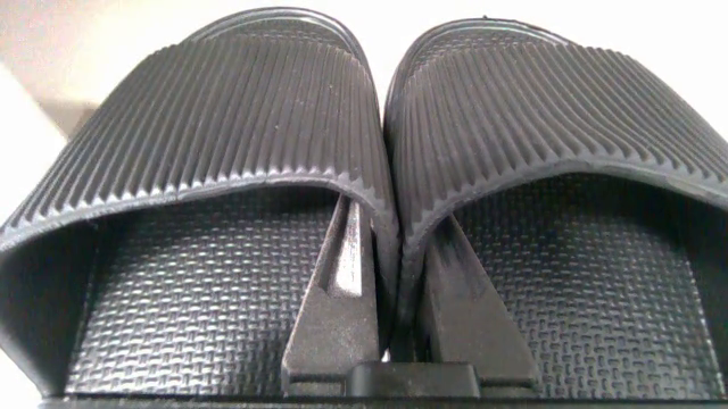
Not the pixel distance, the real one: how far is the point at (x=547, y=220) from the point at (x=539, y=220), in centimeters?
Estimated: 0.3 cm.
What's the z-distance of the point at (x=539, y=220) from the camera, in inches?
It's 4.9 in away.
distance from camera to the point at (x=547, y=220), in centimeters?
It's roughly 12.4 cm from the lens.
